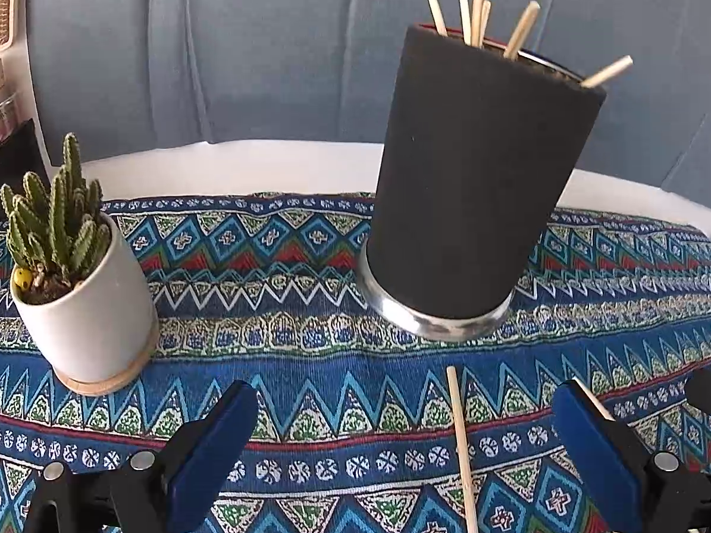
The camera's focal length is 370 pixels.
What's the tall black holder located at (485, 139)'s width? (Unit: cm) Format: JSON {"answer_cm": 9.4}
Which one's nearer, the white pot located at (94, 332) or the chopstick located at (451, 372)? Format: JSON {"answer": "white pot"}
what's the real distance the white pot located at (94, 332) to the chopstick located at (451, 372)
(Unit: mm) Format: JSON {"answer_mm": 191}
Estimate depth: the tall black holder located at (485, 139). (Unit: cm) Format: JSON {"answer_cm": 14.4}
